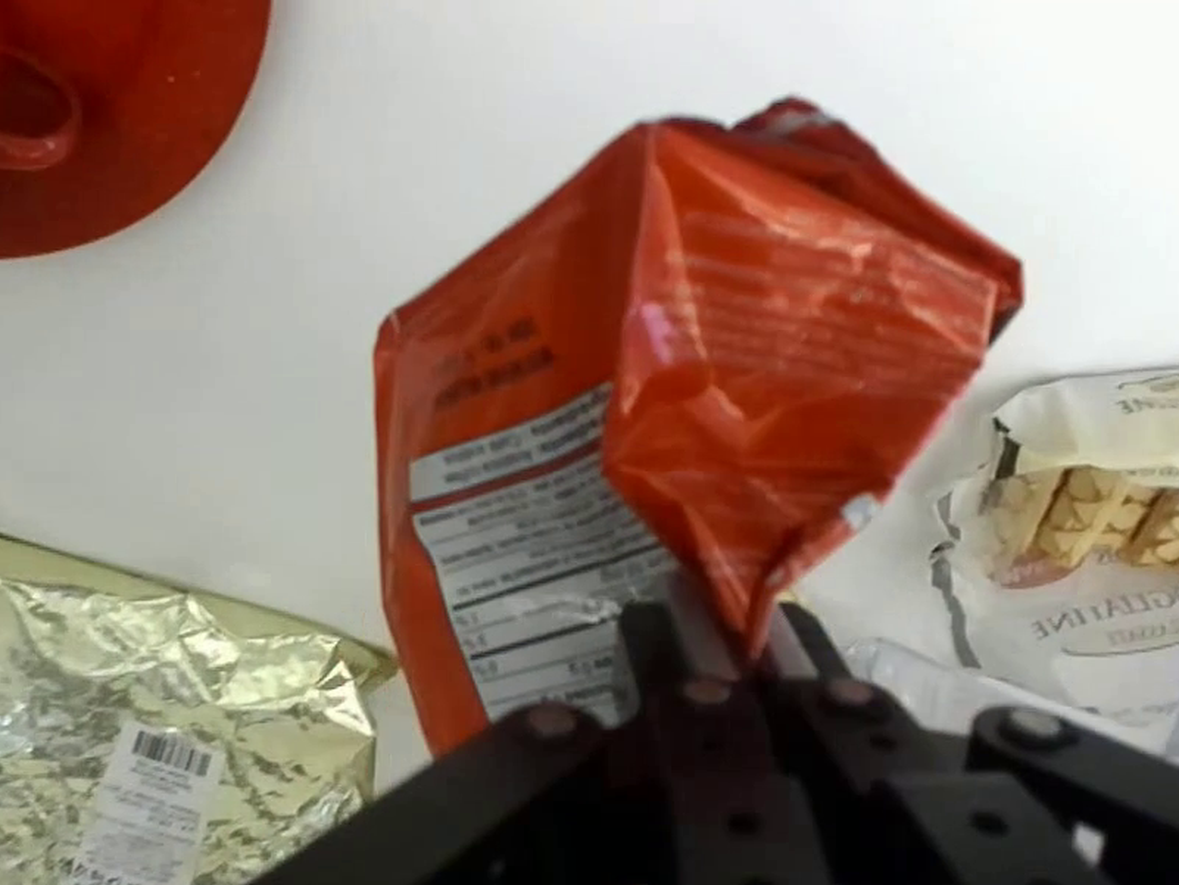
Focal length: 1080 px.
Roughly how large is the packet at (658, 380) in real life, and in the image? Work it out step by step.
Real span ≈ 10.0 cm
Edges: (411, 675), (861, 140)
Apparent span = √((861 - 411)² + (675 - 140)²) = 699 px
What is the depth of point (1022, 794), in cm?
10.3
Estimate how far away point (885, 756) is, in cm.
11.7
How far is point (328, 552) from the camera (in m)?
0.596
